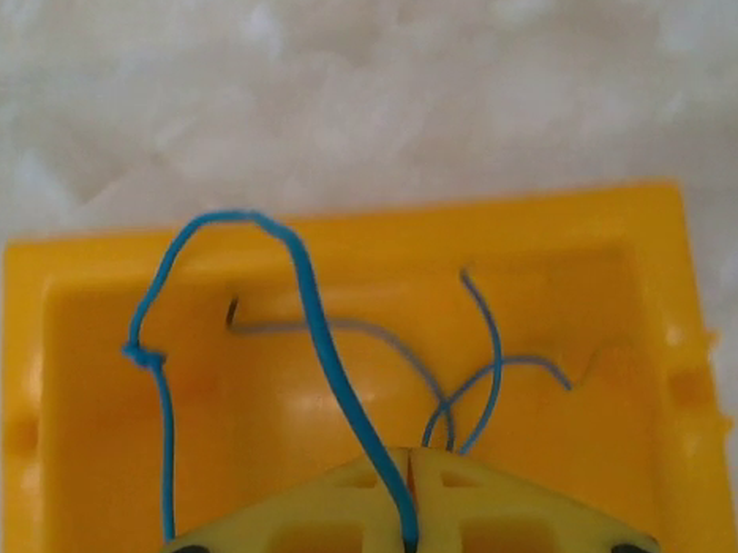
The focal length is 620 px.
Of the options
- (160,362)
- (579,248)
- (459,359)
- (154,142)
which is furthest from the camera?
(154,142)

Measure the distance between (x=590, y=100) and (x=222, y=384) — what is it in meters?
0.136

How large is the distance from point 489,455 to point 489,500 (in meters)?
0.104

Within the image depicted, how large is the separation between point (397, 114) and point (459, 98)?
0.019 metres

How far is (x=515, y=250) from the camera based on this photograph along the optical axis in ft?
0.341

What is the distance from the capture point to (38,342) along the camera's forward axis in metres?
0.113

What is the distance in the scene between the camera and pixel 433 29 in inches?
7.28

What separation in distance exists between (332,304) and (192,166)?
62 millimetres

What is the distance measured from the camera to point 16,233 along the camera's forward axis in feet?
0.661

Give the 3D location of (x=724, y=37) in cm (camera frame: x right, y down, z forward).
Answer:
(10.4, -7.0, 17.2)

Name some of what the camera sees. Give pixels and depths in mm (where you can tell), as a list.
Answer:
- blue cable (141, 356)
- yellow bin (52, 381): 113 mm

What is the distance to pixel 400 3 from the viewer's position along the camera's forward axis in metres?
0.187

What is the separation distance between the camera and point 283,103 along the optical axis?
0.625 feet

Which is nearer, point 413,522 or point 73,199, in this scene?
point 413,522

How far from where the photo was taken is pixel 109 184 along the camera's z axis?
0.648 feet

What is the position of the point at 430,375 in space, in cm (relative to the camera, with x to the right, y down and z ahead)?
(1.8, 2.8, 17.7)

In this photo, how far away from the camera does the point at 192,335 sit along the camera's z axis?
161 mm

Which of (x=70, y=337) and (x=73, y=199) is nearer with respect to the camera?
(x=70, y=337)
